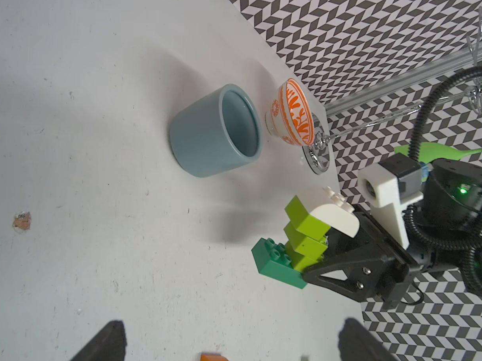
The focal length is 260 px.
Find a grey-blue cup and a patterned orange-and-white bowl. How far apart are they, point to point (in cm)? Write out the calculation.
Grey-blue cup: at (216, 129), depth ≈ 24.4 cm
Patterned orange-and-white bowl: at (287, 117), depth ≈ 43.3 cm
Offset across the image ≈ 12.5 cm
Depth offset = 43.3 − 24.4 = 18.9 cm
Straight-line distance = √(offset across the image² + depth offset²) = √(12.5² + 18.9²) = 22.7 cm
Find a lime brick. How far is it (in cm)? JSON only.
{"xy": [313, 228], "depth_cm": 26.4}
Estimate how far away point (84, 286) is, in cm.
18.9
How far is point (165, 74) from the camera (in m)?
0.308
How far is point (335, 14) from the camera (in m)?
0.558
